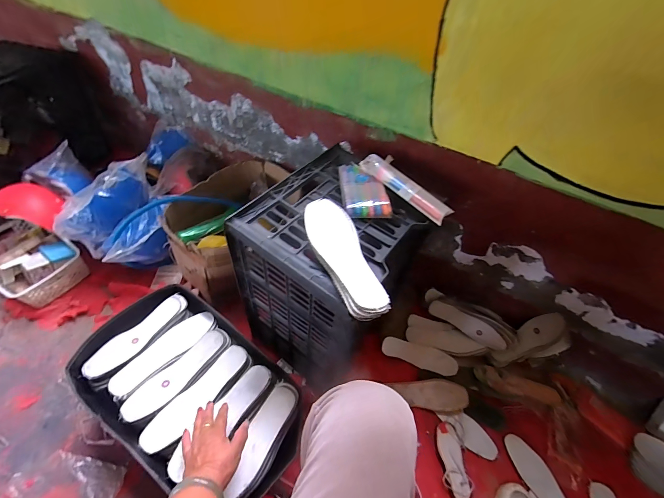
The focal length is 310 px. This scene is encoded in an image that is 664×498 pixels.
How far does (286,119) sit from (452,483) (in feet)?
3.234

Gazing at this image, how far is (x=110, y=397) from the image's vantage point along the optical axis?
2.006 ft

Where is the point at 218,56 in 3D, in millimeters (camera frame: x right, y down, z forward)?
(-300, -509, 812)

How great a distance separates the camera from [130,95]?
1145 mm

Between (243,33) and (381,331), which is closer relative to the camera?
(243,33)

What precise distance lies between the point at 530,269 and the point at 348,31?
691mm

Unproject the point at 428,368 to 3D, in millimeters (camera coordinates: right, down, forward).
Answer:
(269, 334, 857)

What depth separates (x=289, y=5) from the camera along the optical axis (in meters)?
0.636

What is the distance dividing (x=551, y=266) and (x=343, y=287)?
0.592 meters

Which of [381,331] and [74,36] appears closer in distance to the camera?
[381,331]

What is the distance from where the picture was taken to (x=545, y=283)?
30.54 inches

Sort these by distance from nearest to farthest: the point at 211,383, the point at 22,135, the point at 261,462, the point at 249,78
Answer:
1. the point at 261,462
2. the point at 211,383
3. the point at 249,78
4. the point at 22,135

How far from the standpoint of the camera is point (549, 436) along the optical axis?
0.772 metres

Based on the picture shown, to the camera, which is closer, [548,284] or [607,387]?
[548,284]

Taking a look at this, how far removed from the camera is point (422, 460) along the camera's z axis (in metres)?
0.707

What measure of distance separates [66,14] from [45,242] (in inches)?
31.75

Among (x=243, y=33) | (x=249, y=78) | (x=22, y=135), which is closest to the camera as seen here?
(x=243, y=33)

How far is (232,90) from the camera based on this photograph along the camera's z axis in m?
0.878

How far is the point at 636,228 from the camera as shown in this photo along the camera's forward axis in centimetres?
59.7

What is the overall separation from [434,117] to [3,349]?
1.210 meters

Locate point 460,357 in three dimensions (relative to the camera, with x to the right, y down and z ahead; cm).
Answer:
(37.0, 31.0, 88.2)

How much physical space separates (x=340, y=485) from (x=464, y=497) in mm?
565

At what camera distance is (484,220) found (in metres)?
0.750
